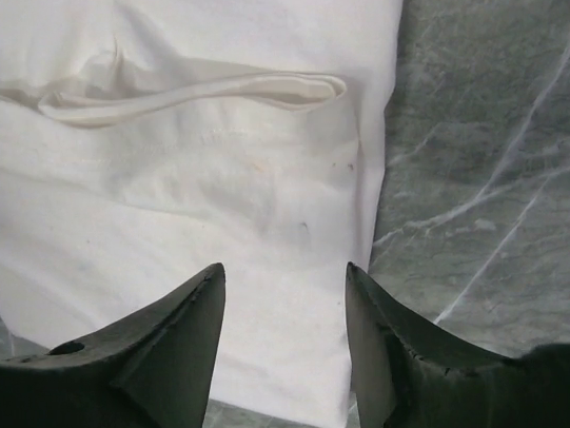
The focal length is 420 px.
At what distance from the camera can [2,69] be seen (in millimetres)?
210

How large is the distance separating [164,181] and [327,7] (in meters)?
0.099

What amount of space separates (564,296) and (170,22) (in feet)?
0.697

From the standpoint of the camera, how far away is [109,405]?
6.1 centimetres

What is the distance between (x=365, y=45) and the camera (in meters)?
0.148

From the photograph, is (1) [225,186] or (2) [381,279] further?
(2) [381,279]

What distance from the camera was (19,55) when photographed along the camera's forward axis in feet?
0.666

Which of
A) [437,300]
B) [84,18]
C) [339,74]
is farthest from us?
[437,300]

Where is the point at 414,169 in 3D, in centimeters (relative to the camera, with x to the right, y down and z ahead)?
(5.6, -1.9, 17.8)

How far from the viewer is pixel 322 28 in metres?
0.151

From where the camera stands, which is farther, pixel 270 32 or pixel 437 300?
pixel 437 300

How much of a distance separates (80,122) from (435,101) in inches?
6.05

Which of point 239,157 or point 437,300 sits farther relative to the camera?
point 437,300

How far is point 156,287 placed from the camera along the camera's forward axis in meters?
0.229

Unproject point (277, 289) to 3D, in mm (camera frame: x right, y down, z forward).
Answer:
(-4, 39, 211)

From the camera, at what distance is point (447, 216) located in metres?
0.185

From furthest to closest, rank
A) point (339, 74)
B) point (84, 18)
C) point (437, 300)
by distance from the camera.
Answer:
1. point (437, 300)
2. point (84, 18)
3. point (339, 74)

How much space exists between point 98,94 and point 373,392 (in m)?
0.169

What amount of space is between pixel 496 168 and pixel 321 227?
78mm

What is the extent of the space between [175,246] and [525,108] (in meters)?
0.168

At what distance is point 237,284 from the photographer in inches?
8.45

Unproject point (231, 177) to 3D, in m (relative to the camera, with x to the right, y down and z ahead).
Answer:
(-0.023, -0.016, 0.183)

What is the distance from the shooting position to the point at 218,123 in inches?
6.90
